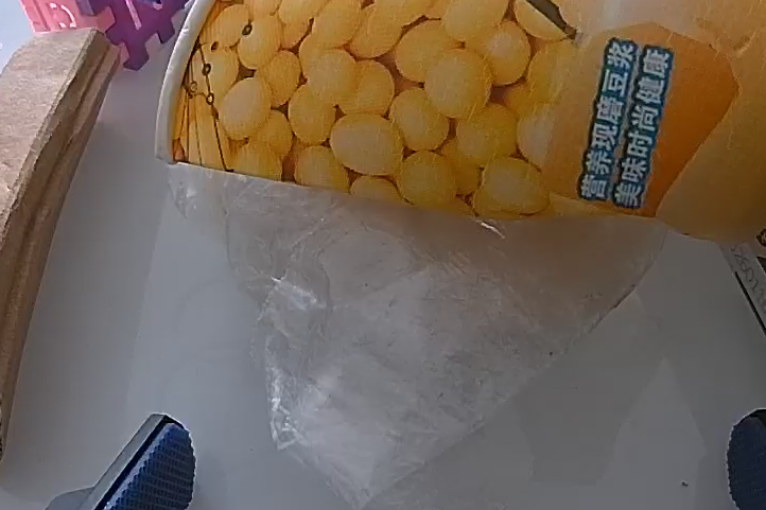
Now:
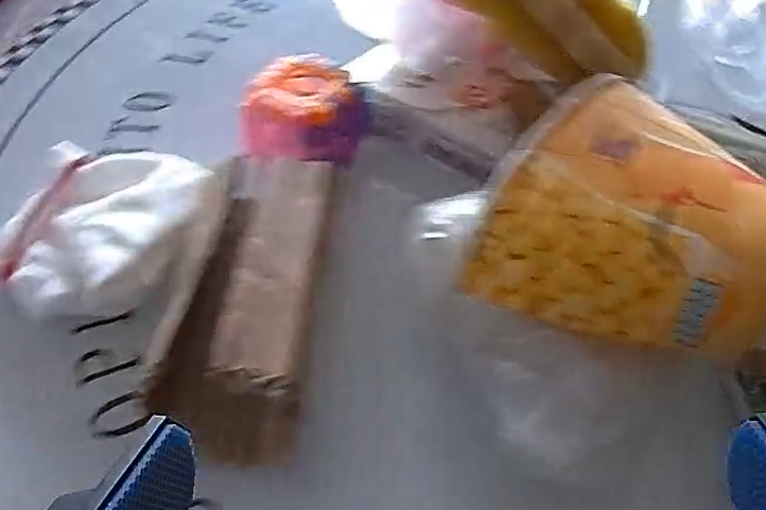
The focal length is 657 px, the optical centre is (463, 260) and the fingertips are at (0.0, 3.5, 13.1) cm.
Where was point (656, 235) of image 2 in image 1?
out of view
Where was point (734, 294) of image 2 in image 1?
[705, 68]
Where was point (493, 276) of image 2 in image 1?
[214, 118]
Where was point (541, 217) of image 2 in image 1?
out of view
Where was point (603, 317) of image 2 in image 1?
[415, 165]
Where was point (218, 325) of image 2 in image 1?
out of view
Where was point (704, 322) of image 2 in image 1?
[649, 145]
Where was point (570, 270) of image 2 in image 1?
[336, 76]
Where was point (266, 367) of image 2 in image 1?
out of view
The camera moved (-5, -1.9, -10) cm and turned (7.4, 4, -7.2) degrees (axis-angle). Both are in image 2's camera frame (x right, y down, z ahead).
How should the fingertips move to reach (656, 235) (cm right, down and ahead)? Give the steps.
In image 1: out of view, so can't triangulate
Estimated depth ≈ 17.4 cm
Right of the camera ≈ 5.3 cm
Down from the camera ≈ -0.7 cm
From the fingertips = (right, down, depth) - fingertips = (5.3, -0.7, 17.4) - (0.0, 3.5, 13.1) = (5.3, -4.2, 4.3) cm
Is that point where the fingertips would close? no
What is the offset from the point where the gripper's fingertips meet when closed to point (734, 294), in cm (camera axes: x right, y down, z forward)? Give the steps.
In image 1: (705, 68)
Lens distortion: significant, but it mostly cancels in the depth
Without the rotation = (705, 68) rotated by (-7.4, -4, 7.2) degrees = (665, 188)
Parallax in y = 188 - 294 = -106 px
Pixels from centre = 188 - 260 = -72 px
Depth = (focal length · move down - pixels from centre · move ahead) / parallax = (657 · (-1.9) - (-72) · (-10)) / (-106) = (-1248.3 - 720) / (-106) = -1968.3 / (-106) = 18.6 cm
Right of the camera ≈ 8.2 cm
Down from the camera ≈ 1.0 cm
From the fingertips = (right, down, depth) - fingertips = (8.2, 1.0, 18.6) - (0.0, 3.5, 13.1) = (8.2, -2.5, 5.5) cm
Is that point where the fingertips would close? no
